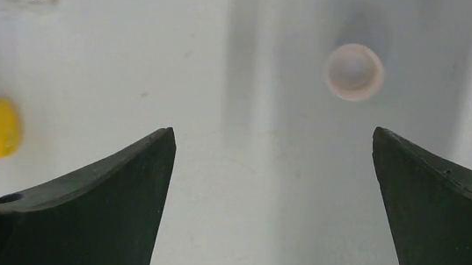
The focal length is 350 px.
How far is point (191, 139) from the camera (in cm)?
27.0
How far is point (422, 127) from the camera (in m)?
0.196
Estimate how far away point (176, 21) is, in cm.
26.2
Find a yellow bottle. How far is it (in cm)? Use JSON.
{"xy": [4, 121], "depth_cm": 35.6}
